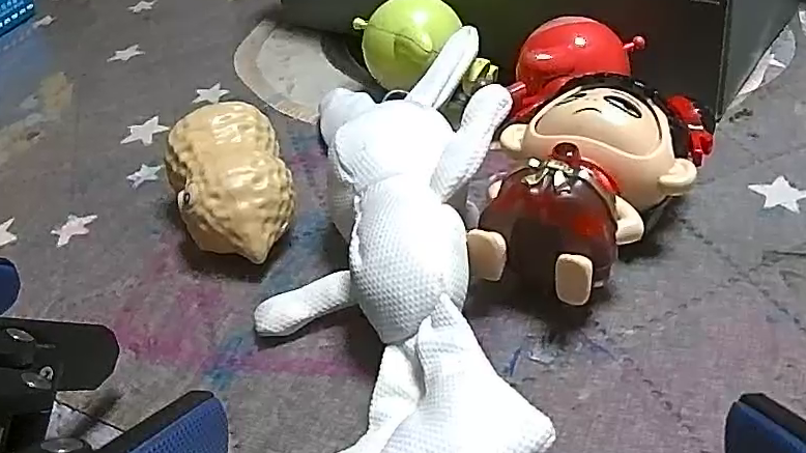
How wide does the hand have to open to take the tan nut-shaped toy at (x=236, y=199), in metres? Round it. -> 0.04m
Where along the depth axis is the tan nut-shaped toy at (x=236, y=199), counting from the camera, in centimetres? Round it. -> 25cm
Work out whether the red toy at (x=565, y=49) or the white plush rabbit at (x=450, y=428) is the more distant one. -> The red toy
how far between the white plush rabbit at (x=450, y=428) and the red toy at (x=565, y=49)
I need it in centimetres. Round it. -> 18cm
